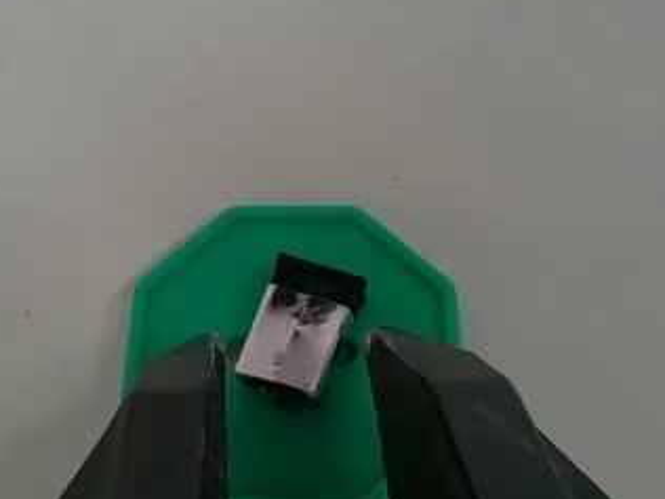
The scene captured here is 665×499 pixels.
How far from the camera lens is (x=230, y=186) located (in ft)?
0.43

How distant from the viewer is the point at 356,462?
4.16 inches

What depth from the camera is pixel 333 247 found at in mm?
124

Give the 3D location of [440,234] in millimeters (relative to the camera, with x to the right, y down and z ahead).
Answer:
(16, -2, 128)

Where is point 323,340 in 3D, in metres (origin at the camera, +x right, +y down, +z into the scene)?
(-0.002, 0.012, 0.112)

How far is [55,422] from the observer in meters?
0.11

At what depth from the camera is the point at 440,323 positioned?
119 millimetres

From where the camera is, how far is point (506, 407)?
7.5 centimetres

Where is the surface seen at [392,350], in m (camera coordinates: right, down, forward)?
(0.006, 0.011, 0.089)

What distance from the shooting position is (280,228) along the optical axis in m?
0.13

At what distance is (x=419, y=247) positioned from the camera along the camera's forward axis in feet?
0.41

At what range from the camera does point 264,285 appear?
12.0cm

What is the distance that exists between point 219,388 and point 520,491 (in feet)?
0.10
